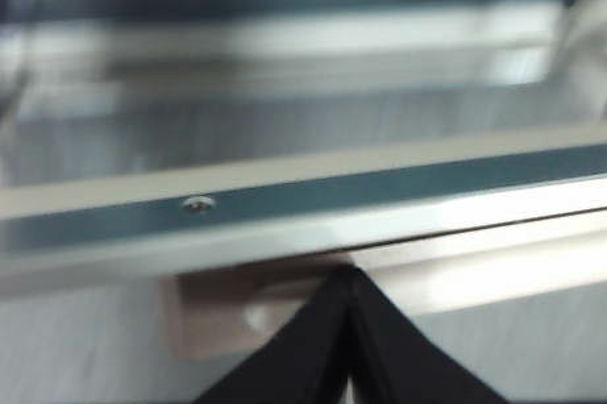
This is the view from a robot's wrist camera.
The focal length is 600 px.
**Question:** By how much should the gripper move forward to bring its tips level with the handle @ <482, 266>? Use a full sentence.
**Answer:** The approach-axis offset between the TCP and the handle @ <482, 266> is 0.045 meters.

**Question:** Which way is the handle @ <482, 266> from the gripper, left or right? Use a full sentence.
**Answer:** Horizontally, the handle @ <482, 266> is offset from the gripper to the right.

